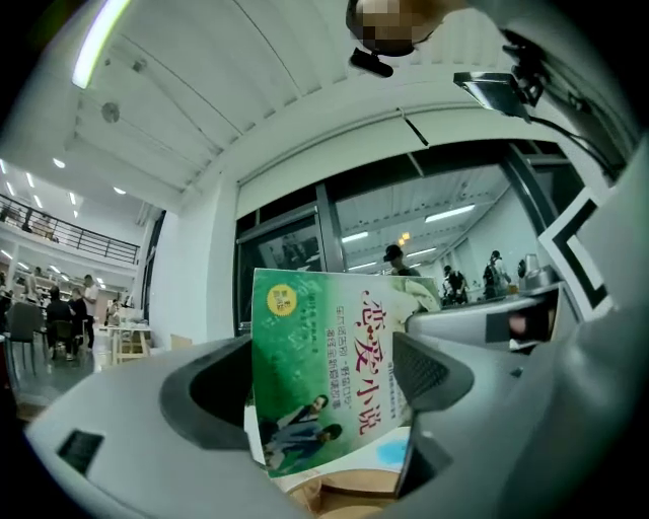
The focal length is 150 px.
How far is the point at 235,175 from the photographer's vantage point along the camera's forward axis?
4.472 ft

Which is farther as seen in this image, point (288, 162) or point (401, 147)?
point (288, 162)

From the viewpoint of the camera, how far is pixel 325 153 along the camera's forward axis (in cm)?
107.1

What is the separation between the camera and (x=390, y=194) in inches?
96.62

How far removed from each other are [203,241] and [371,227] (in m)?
3.197

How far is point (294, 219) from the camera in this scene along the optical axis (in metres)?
1.094

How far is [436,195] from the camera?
2506 mm

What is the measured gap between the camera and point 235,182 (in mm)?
1408

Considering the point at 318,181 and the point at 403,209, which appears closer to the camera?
the point at 318,181

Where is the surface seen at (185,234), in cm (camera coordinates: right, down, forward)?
(-160.6, -30.9, 138.7)

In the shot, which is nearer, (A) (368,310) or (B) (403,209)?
(A) (368,310)

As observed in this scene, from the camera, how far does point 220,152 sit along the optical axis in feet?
4.225

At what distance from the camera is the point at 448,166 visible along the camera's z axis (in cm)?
95.4

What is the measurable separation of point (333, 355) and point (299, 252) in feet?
3.327

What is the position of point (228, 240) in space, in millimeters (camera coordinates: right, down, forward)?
(-861, -186, 1238)

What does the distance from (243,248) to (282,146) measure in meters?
1.010

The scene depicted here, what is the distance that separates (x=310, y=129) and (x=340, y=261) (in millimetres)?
1141

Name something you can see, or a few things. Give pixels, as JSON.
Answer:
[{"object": "green cover", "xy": [327, 374]}]
